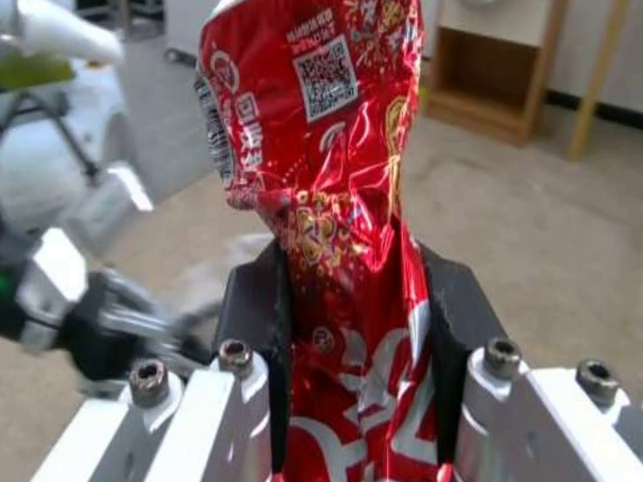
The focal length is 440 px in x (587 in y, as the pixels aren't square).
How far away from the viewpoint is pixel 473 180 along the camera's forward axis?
1.443 meters

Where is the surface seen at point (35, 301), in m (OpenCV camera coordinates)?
(-0.178, 0.028, 0.261)

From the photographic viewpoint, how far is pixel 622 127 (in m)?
1.792

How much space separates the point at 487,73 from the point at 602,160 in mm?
494

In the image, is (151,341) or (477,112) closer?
(151,341)

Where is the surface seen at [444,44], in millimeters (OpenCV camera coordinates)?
(484, -582, 1752)

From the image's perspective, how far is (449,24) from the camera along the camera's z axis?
1.647 m

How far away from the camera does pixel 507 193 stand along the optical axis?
1.392 meters

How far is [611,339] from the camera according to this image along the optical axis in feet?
3.120

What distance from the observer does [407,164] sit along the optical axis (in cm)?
150.6

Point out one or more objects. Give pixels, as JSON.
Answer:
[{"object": "red wrapper", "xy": [323, 124]}]

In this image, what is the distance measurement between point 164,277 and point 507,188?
106.4cm

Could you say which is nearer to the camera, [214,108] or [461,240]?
[214,108]

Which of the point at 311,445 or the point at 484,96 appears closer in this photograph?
the point at 311,445

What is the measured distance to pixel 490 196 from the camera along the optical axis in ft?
4.500

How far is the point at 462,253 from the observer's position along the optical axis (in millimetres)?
1148

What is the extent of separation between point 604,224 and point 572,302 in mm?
361

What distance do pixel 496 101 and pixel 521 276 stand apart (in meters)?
0.830
